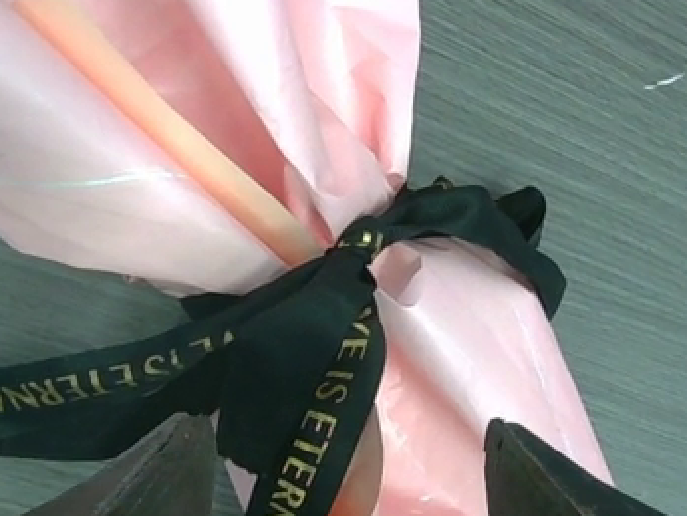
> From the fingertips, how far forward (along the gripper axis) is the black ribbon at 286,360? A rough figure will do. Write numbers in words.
five centimetres
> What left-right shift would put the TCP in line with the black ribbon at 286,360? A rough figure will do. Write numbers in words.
two centimetres to the left
